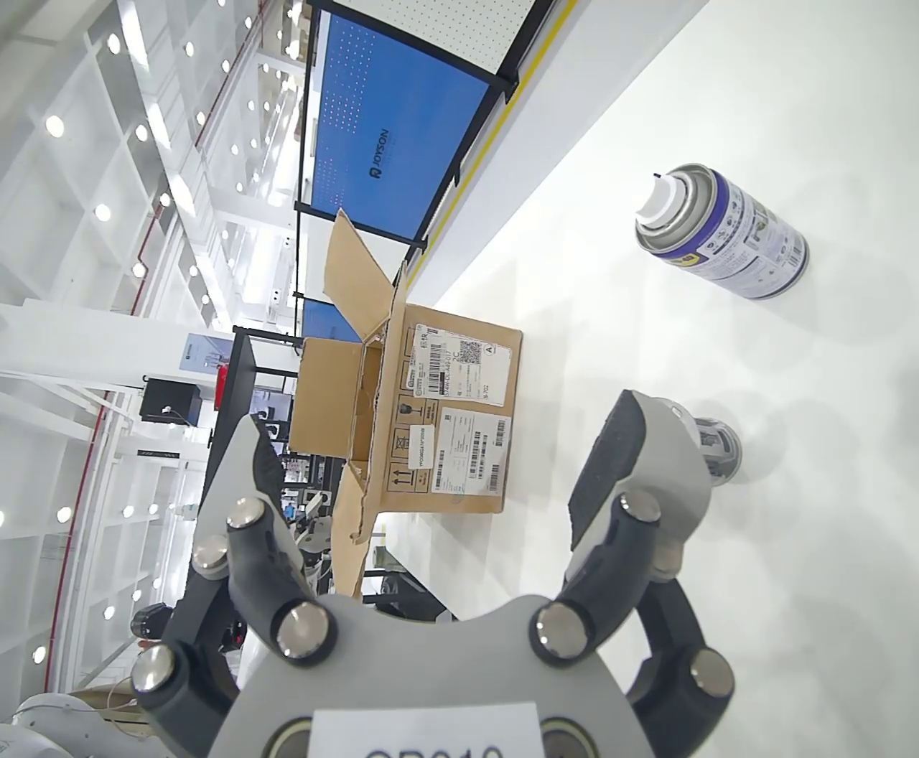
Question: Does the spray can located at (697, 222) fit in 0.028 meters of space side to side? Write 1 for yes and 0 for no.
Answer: 0

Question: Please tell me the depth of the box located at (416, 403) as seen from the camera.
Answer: 39.5 centimeters from the camera.

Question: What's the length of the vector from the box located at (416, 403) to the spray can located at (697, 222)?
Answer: Roughly 30.3 centimeters in a straight line.

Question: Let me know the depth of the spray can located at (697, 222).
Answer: Somewhere near 15.8 centimeters.

